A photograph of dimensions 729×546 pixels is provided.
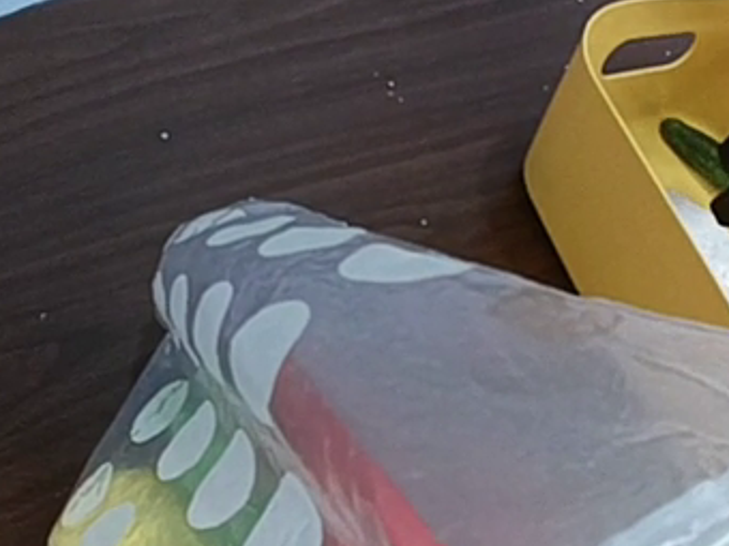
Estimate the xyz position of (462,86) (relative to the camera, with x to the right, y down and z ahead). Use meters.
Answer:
(0.062, -0.121, 0.453)

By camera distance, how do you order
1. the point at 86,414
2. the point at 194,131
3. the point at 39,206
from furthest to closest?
1. the point at 194,131
2. the point at 39,206
3. the point at 86,414

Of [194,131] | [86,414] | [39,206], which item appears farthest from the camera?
[194,131]

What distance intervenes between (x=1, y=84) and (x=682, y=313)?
0.394m

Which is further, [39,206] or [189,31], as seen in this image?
[189,31]

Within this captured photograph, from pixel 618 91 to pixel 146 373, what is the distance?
0.323m

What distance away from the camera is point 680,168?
0.463 m

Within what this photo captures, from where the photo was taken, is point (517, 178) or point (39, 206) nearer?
point (39, 206)

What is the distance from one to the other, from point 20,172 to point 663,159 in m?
0.406

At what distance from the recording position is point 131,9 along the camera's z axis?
42.9 cm

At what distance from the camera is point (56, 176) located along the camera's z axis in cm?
36.8

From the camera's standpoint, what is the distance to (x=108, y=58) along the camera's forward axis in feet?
1.340

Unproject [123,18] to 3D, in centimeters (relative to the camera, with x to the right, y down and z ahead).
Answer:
(-15.5, -16.2, 42.5)

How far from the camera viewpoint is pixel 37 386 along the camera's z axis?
317 millimetres

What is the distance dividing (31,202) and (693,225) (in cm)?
36.6

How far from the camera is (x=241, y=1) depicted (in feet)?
1.475

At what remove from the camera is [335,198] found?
1.297 ft

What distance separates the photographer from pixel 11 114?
14.91 inches

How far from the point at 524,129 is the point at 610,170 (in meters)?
0.132

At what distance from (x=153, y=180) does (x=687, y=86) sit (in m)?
0.348

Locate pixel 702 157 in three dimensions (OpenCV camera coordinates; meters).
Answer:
(0.228, -0.081, 0.450)

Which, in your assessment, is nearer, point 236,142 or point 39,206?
point 39,206

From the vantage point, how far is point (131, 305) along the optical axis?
0.345m
